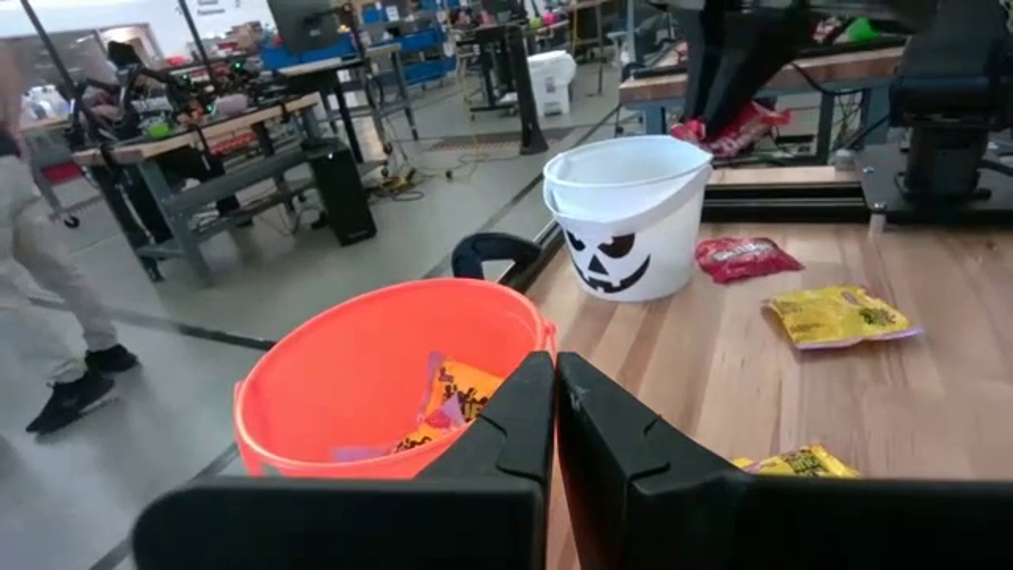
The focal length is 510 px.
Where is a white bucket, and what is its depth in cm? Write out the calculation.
Position in the image: (627, 222)
Edges: (554, 218), (700, 218)
Span in the image = 700 - 554 = 146 px
Real span ≈ 12.4 cm
Distance from the camera = focal length × real span / span in the image = 510 × 12.4 / 146 = 43.3 cm
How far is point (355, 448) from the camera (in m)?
0.288
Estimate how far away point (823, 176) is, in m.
0.600
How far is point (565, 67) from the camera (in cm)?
496.3
